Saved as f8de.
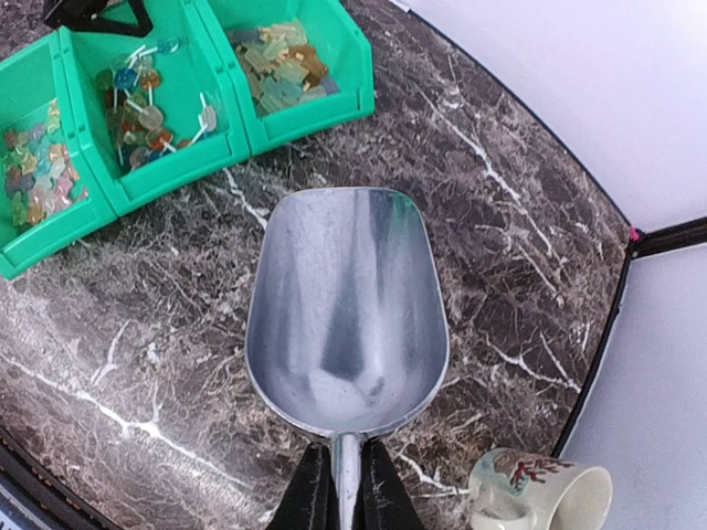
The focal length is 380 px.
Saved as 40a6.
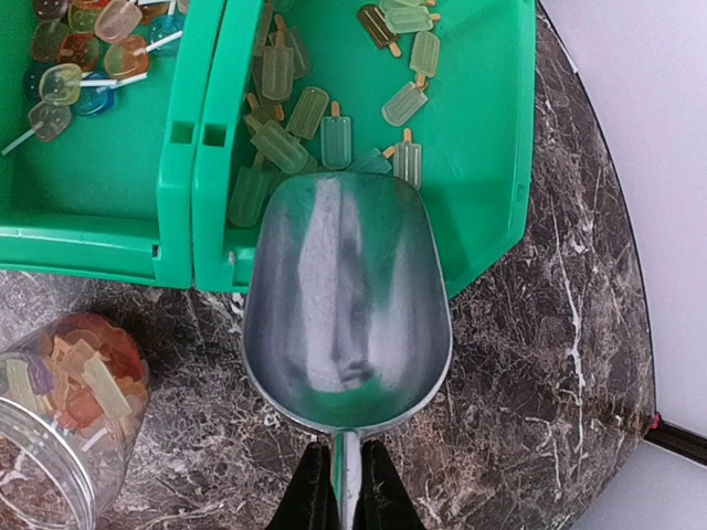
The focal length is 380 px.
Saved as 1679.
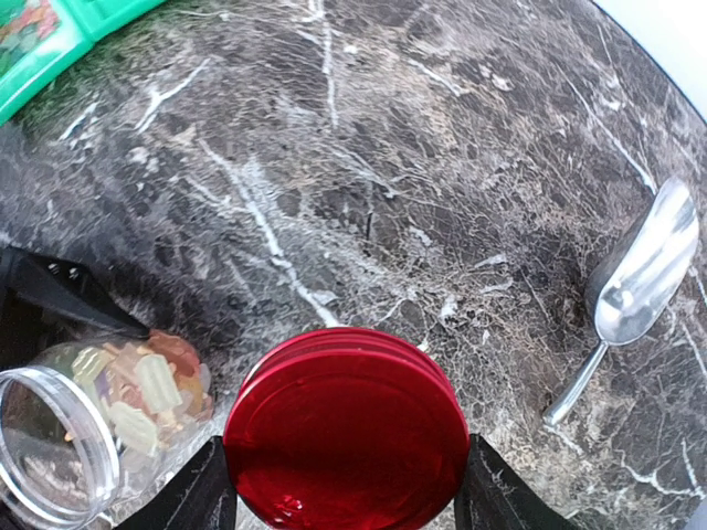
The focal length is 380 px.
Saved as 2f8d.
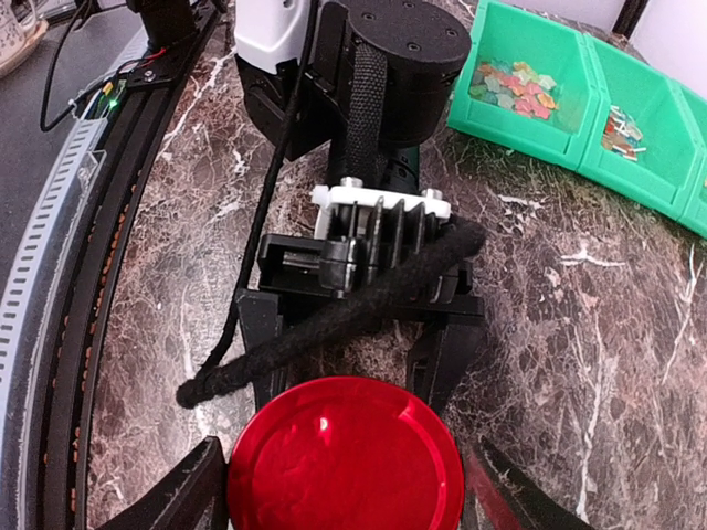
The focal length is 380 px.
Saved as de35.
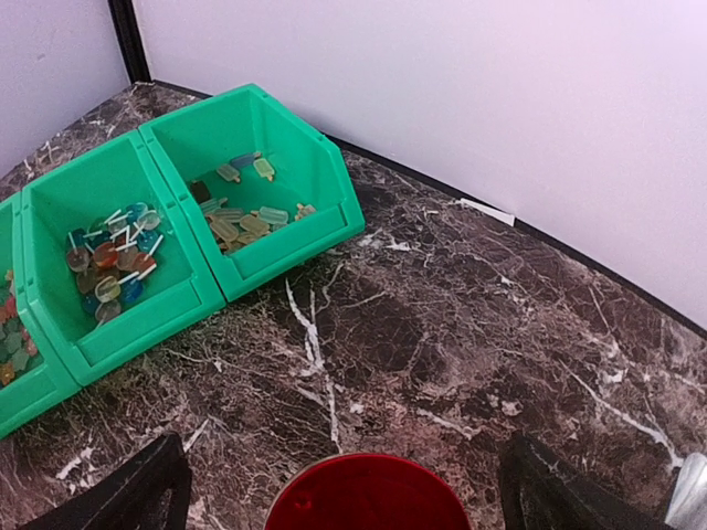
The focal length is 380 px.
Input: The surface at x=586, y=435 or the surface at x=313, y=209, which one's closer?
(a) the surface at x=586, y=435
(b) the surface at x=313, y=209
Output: (a)
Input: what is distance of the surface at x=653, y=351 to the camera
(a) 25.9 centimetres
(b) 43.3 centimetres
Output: (a)
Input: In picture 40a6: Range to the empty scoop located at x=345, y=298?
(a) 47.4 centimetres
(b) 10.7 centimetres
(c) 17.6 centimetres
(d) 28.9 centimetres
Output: (b)
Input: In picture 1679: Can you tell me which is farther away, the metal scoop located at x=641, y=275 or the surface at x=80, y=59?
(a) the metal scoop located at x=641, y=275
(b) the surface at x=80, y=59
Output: (b)
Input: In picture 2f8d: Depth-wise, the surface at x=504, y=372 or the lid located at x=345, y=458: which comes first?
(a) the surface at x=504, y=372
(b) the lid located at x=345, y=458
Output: (b)
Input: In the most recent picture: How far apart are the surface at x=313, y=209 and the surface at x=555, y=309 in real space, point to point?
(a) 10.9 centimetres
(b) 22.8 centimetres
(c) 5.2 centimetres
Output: (b)
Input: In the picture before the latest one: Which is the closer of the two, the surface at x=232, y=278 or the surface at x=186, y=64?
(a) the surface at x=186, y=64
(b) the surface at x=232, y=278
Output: (b)
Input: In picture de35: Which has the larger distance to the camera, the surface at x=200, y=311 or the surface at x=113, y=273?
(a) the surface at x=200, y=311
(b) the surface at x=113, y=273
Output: (b)
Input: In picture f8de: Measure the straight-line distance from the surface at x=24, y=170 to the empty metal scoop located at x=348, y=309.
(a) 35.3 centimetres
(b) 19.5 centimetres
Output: (a)
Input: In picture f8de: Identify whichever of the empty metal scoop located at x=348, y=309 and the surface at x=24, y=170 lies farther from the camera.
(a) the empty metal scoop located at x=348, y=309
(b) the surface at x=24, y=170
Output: (b)
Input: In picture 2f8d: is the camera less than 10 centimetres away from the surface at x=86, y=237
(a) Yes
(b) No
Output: (b)
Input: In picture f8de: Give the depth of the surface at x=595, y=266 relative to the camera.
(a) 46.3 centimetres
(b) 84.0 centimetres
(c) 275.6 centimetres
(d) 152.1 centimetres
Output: (a)
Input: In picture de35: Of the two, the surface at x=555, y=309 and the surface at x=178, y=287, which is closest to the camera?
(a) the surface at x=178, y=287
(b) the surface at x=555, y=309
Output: (a)
